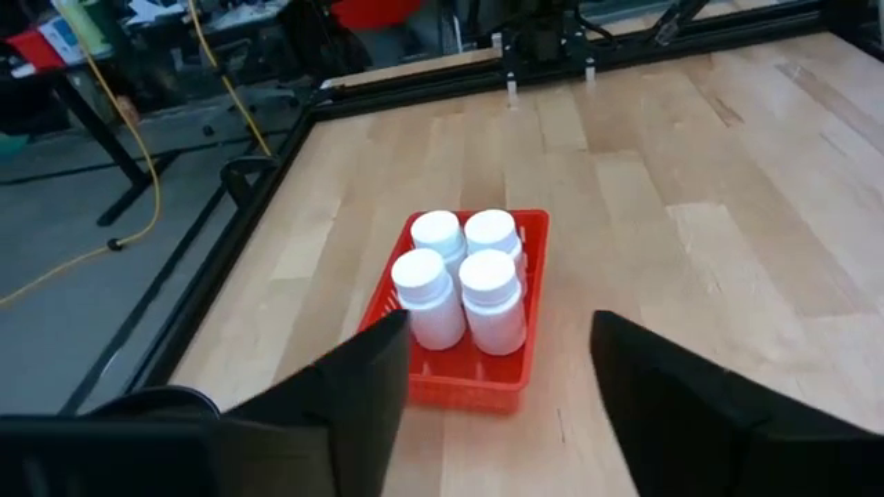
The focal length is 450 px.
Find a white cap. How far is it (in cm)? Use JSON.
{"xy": [489, 280], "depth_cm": 28.4}
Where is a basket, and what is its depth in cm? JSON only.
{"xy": [479, 388], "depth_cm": 25.8}
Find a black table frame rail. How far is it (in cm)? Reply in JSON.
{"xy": [765, 25], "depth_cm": 59.0}
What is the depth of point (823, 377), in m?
0.267
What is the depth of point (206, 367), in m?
0.378
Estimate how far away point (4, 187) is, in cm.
328.2
